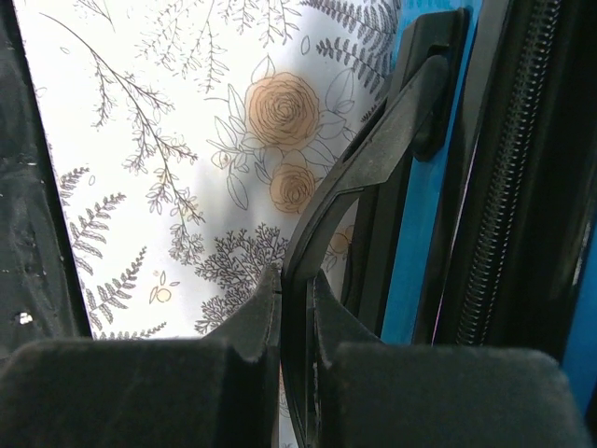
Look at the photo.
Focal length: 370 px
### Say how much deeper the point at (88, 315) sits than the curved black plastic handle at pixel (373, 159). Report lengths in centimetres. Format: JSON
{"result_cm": 6.8}

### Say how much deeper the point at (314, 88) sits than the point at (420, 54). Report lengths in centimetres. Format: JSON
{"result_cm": 6.9}

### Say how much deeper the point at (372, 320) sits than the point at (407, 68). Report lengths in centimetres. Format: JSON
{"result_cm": 3.9}

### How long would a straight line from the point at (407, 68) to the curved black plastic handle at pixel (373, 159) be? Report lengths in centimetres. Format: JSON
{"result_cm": 3.4}

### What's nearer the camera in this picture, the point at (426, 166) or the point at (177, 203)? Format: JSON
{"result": "point at (426, 166)"}

